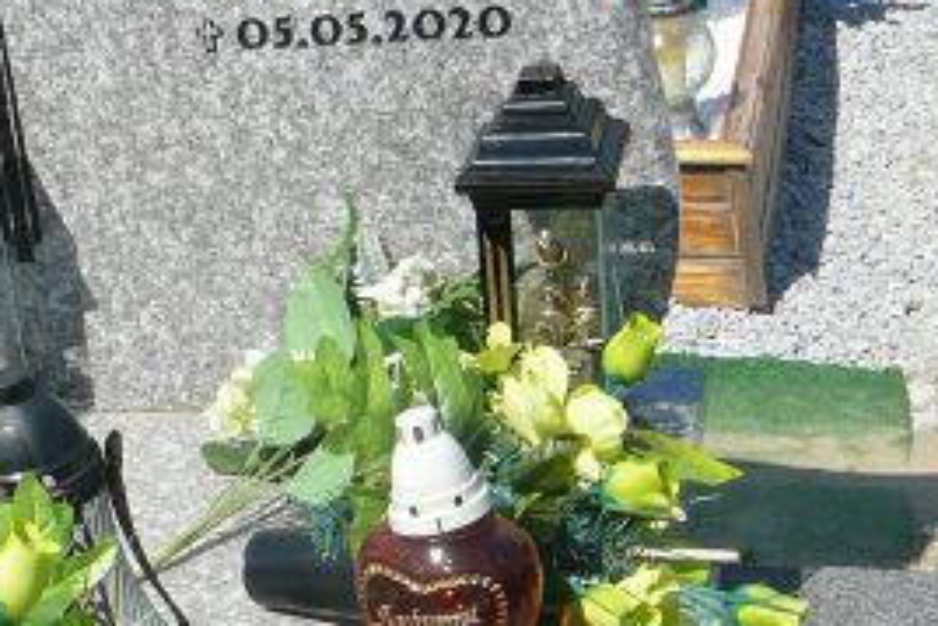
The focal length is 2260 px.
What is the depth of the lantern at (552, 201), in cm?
206.4
